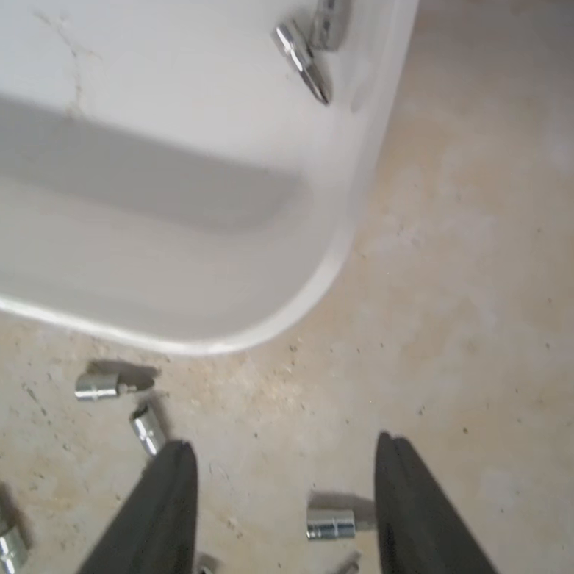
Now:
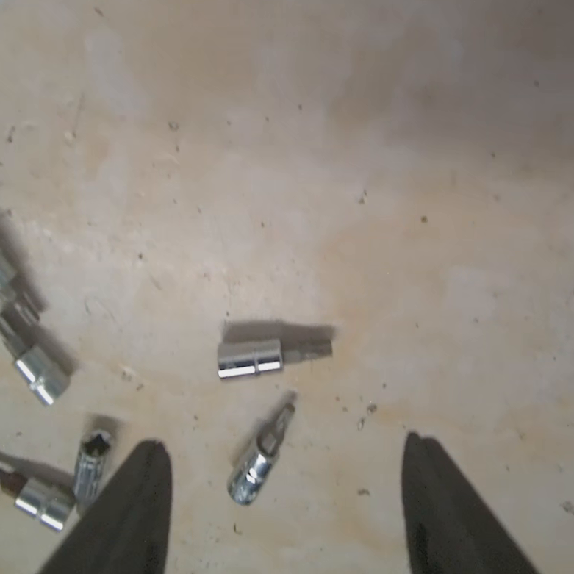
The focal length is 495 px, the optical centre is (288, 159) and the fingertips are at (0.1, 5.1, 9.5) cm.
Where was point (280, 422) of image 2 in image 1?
out of view
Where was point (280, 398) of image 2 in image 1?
[347, 556]
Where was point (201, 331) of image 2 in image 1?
[292, 496]
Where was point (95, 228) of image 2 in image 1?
[226, 412]
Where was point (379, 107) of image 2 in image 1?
[437, 351]
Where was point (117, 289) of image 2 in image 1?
[235, 457]
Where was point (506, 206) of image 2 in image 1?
[526, 427]
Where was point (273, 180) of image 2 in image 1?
[358, 391]
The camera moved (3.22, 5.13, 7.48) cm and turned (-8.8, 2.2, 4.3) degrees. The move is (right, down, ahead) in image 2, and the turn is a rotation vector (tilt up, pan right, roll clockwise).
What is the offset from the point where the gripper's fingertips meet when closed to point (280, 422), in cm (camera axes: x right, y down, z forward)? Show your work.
Match in image 1: out of view, so can't triangulate
Estimated depth ≈ 17.3 cm
Right of the camera ≈ -0.3 cm
Down from the camera ≈ 8.6 cm
Offset = (right, down, depth) - fingertips = (-0.3, 8.6, 17.3) - (0.1, 5.1, 9.5) = (-0.4, 3.5, 7.8) cm
Between the fingers? no
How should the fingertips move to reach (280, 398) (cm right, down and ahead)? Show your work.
Match in image 1: (347, 556)
Lens distortion: small
With the camera's turn undone = (347, 556) rotated by (8.8, -2.2, -4.3) degrees = (347, 439)
Shift in x = 347 - 280 = 67 px
Pixels from centre = 347 - 288 = 59 px
Depth = (focal length * move right - pixels from centre * move ahead) / shift = (495 * 3.22 - 59 * 7.48) / 67 = (1593.9 - 441.32) / 67 = 1152.58 / 67 = 17.2 cm
Right of the camera ≈ -0.3 cm
Down from the camera ≈ 7.7 cm
Offset = (right, down, depth) - fingertips = (-0.3, 7.7, 17.2) - (0.1, 5.1, 9.5) = (-0.4, 2.6, 7.7) cm
Between the fingers? no
